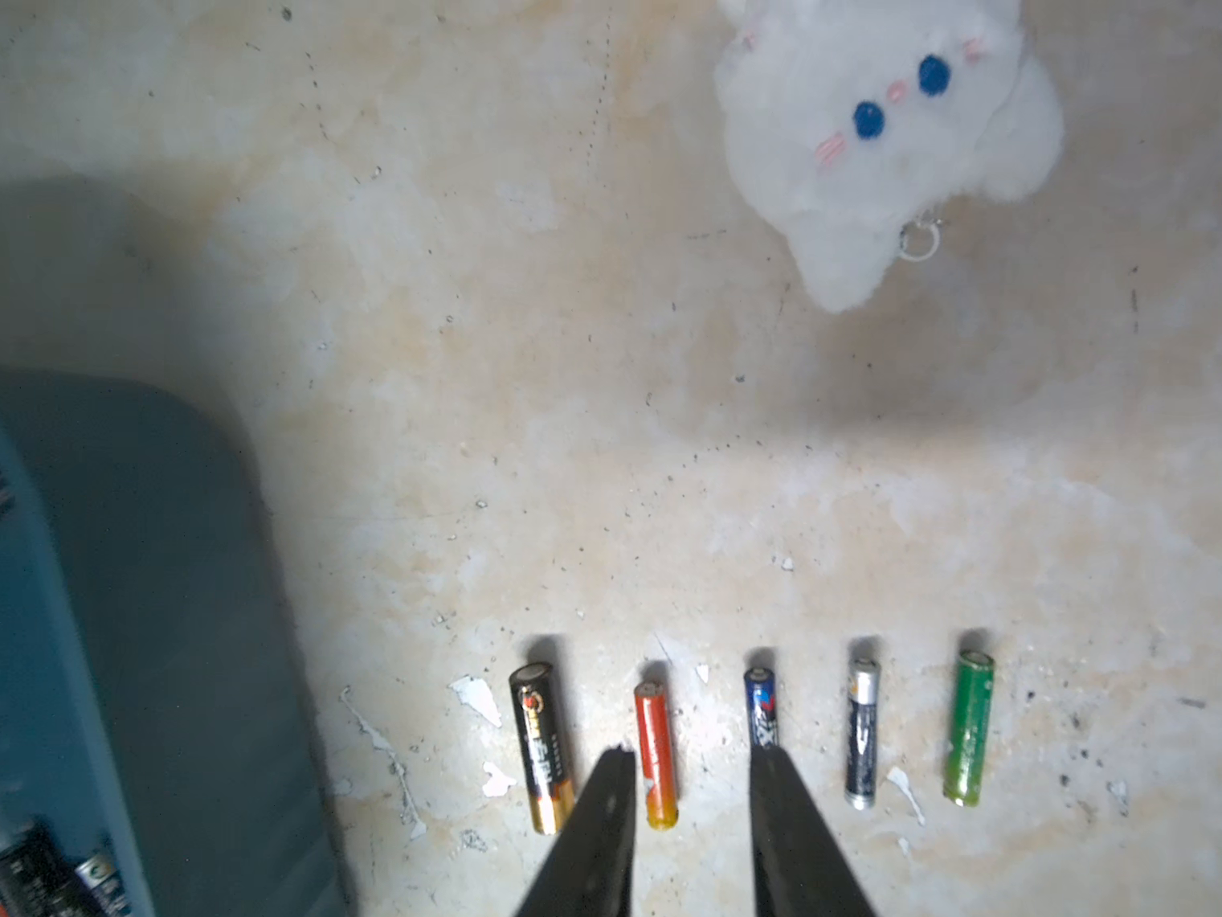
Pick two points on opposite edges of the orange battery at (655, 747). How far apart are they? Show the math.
True span ≈ 4.5 cm
Opposite edges: (648, 681), (664, 829)
Span in the image = √((664 − 648)² + (829 − 681)²) = 149 px
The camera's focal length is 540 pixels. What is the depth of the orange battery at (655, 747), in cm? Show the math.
Distance from the camera = focal length × true span ÷ span in the image = 540 × 4.5 ÷ 149 = 16.3 cm
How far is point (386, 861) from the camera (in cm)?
19.4
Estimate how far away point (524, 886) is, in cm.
19.0
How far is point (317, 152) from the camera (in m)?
0.169
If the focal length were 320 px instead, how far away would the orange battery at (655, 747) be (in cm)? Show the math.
Distance from the camera = focal length × true span ÷ span in the image = 320 × 4.5 ÷ 149 = 9.7 cm
